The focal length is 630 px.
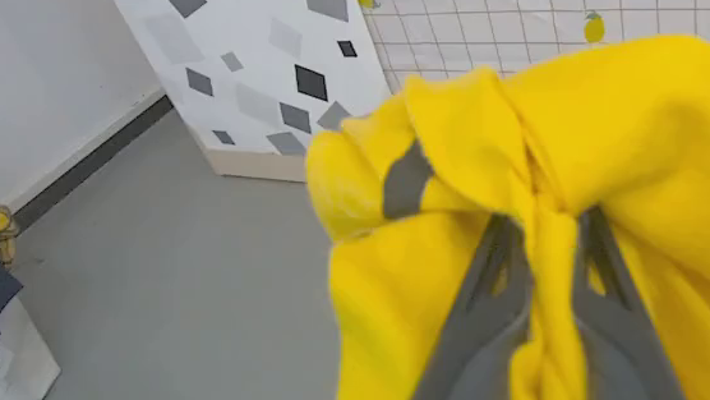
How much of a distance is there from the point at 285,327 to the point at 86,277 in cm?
51.7

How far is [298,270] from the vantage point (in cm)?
123.6

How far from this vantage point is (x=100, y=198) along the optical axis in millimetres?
1667

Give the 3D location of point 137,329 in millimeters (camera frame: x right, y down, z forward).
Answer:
(-379, 229, 1267)

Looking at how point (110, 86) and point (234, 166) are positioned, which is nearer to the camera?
point (234, 166)

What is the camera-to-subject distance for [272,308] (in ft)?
3.875

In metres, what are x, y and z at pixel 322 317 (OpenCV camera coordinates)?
(-0.052, 0.198, 1.123)

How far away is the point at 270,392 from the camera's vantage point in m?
1.043

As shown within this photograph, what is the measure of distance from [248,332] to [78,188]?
0.795 metres

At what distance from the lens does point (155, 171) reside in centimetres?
169.0

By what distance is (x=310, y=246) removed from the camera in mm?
1273

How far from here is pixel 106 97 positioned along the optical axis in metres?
1.766

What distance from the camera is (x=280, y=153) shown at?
54.05 inches

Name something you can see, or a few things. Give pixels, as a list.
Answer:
- garment (655, 272)

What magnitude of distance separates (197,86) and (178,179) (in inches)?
14.02

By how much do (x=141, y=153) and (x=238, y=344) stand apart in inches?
31.39
